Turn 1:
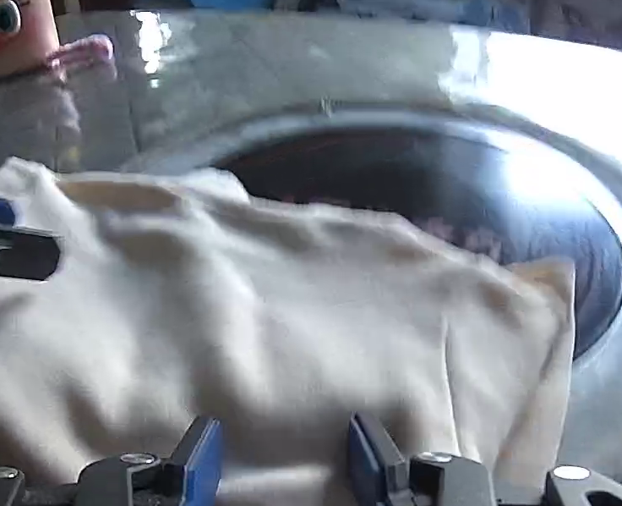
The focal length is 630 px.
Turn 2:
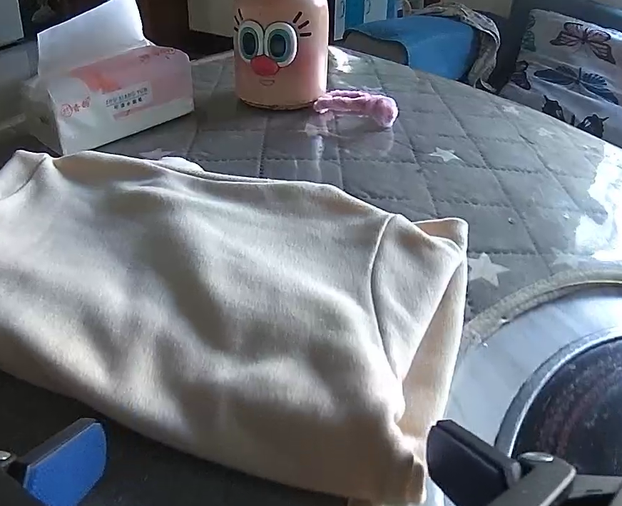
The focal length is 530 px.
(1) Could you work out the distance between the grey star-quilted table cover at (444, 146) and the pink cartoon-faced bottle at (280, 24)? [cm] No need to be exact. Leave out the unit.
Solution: 16
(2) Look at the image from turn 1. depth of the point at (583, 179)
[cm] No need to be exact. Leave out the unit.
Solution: 35
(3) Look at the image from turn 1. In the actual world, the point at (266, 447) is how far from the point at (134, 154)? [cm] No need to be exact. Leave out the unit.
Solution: 27
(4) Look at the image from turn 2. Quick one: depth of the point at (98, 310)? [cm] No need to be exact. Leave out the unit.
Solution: 20
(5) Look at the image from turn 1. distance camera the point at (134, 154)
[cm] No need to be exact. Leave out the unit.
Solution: 38
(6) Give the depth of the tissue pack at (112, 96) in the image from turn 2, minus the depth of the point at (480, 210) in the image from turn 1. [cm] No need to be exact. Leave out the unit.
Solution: 5
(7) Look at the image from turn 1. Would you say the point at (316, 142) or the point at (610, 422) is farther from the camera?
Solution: point at (316, 142)
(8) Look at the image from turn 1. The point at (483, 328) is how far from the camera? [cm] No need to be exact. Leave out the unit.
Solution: 19
